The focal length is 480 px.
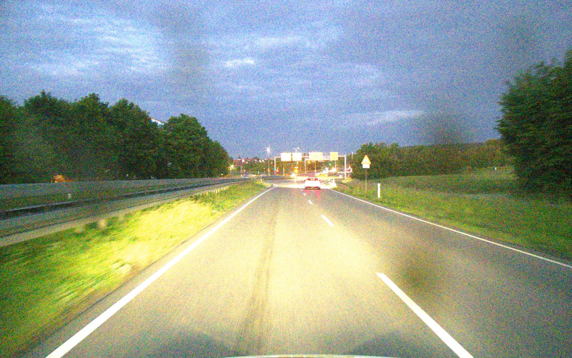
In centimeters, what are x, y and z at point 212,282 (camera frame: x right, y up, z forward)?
(-113, -146, 692)

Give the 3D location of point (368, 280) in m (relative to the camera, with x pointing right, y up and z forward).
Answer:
(1.18, -1.50, 7.30)

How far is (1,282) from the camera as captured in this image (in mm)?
5179

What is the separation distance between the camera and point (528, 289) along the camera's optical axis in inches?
265

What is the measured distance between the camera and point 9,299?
5085mm

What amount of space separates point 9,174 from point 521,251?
147 ft

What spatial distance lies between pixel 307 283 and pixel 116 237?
470 centimetres

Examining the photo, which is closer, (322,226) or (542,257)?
(542,257)

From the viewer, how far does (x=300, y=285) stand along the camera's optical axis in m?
6.82

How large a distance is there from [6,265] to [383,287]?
4.88 metres

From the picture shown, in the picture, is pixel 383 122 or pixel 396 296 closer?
pixel 396 296

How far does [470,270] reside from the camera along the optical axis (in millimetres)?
8087

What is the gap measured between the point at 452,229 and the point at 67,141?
185 feet

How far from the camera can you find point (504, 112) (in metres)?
24.7

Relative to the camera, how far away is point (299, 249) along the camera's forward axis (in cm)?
1038

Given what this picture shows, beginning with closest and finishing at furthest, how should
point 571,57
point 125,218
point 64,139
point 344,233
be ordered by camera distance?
point 125,218, point 344,233, point 571,57, point 64,139

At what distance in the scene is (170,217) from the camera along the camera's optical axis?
470 inches

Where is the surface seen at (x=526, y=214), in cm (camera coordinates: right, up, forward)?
(767, -120, 1562)

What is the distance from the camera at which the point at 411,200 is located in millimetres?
28452

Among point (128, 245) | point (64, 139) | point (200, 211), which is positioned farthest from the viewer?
point (64, 139)

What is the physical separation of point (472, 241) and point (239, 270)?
21.7ft

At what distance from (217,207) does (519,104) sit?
51.7 ft
